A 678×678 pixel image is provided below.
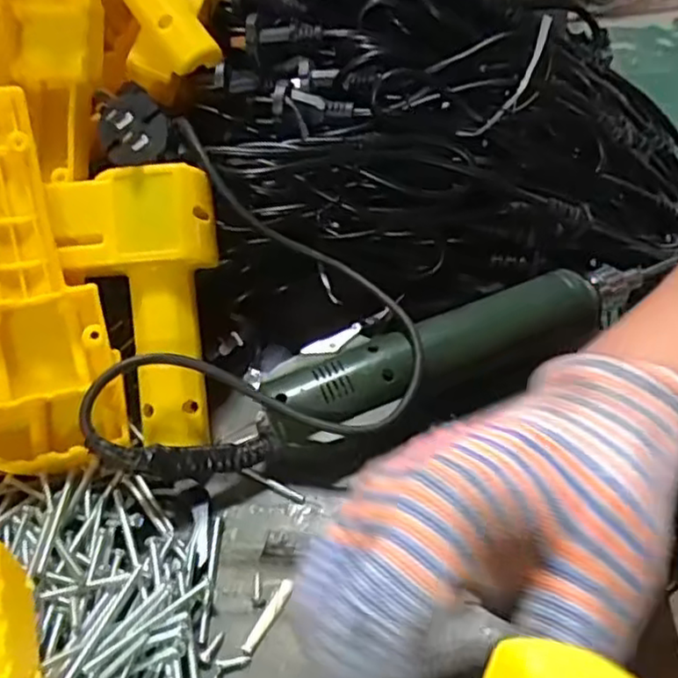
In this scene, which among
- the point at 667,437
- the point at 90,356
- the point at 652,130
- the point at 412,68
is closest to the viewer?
the point at 667,437

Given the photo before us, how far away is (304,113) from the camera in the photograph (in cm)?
39.4

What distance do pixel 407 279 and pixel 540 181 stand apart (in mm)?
102

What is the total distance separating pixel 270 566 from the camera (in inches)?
11.91

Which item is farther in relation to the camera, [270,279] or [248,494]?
[270,279]

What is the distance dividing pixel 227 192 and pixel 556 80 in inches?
8.50

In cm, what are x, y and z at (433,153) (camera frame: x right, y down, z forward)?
(5.2, -10.2, 37.0)

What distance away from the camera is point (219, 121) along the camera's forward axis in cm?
43.7

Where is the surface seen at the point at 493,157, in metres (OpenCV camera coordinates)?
(0.090, -0.106, 0.394)

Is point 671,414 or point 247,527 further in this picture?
point 247,527

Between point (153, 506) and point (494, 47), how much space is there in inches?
12.49

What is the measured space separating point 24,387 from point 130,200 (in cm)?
10.1

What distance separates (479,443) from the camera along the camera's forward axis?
19.5 cm

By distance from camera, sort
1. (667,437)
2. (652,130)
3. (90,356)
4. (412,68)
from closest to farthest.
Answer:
(667,437)
(90,356)
(412,68)
(652,130)

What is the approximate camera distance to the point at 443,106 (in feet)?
1.31

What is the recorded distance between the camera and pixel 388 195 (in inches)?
14.40

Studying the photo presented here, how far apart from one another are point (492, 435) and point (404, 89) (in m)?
0.26

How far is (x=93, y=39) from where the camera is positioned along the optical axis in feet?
1.12

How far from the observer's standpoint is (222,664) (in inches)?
10.71

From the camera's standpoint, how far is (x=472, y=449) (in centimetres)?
19.3

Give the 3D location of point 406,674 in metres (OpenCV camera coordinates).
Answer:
(0.014, 0.071, 0.143)

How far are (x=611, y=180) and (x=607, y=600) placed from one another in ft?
1.07

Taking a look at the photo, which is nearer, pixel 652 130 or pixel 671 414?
pixel 671 414
